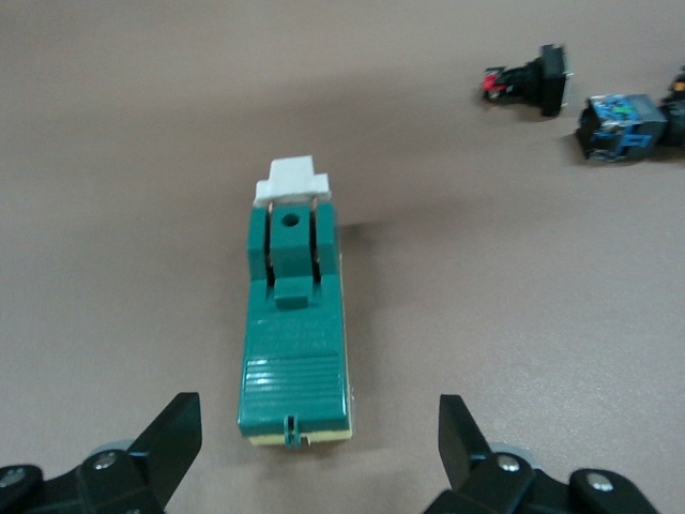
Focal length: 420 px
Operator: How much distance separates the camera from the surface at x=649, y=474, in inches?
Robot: around 6.6 inches
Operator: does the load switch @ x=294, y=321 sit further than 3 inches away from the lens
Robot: yes
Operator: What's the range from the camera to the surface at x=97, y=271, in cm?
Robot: around 25.2 centimetres
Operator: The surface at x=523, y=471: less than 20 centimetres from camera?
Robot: yes
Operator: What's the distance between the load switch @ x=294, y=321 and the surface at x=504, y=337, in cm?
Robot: around 10.6 centimetres
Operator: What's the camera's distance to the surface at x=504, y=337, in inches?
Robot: around 8.2 inches
